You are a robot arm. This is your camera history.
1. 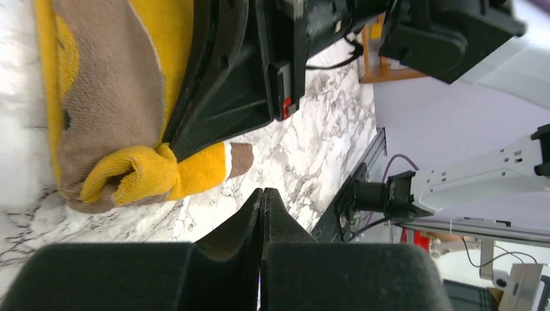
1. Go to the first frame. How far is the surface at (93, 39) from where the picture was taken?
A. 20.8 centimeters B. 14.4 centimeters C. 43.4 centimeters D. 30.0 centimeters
B.
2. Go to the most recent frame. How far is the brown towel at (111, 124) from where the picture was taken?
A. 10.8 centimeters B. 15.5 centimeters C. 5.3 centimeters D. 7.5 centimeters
B.
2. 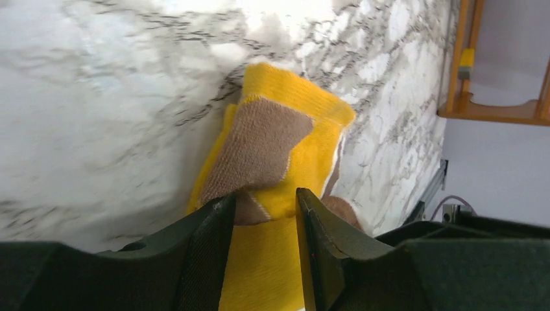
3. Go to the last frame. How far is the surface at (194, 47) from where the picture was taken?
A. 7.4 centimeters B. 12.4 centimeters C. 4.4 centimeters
B.
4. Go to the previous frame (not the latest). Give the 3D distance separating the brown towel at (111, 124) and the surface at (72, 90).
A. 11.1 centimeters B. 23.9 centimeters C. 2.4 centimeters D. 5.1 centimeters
C.
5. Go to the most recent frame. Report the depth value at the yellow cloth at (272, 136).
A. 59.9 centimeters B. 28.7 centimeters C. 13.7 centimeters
C.
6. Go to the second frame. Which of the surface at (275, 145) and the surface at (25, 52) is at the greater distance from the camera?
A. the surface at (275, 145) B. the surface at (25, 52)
A.
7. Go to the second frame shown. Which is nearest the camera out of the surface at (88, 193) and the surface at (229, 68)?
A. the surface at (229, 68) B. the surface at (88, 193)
B.
